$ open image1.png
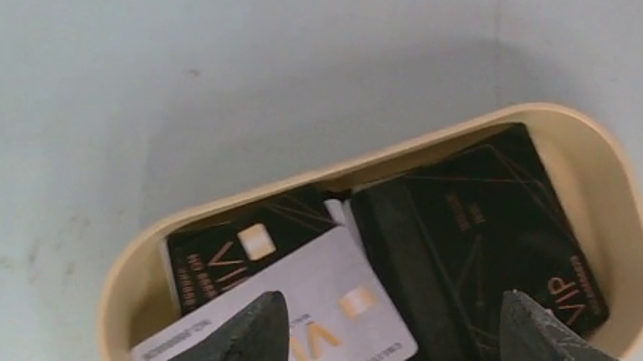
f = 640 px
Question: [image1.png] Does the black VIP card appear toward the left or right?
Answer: left

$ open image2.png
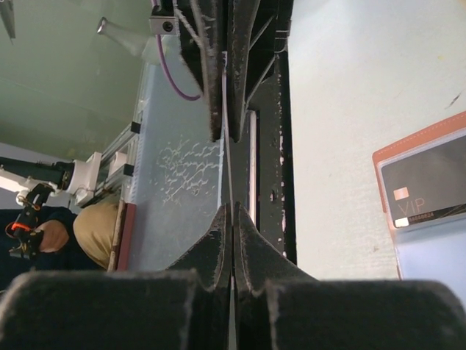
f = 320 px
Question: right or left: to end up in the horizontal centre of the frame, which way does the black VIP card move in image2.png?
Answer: left

